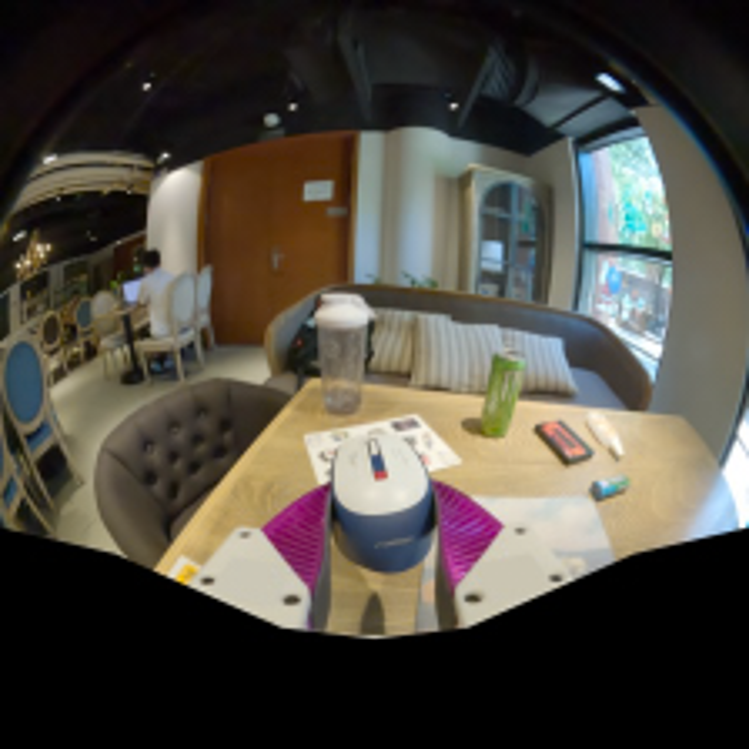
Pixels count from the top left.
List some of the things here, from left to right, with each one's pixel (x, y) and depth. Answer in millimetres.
1. brown tufted armchair: [155, 469]; 533 mm
2. white printed paper: [182, 570]; 216 mm
3. brown wooden door: [265, 245]; 2927 mm
4. white printed paper: [312, 188]; 2711 mm
5. white printed paper: [319, 446]; 465 mm
6. clear plastic bottle: [342, 319]; 479 mm
7. striped pillow: [392, 336]; 1427 mm
8. striped pillow: [449, 356]; 1231 mm
9. green can: [506, 369]; 446 mm
10. striped pillow: [546, 362]; 1198 mm
11. black and red box: [556, 436]; 467 mm
12. white printed paper: [573, 529]; 282 mm
13. gray sofa: [606, 376]; 1199 mm

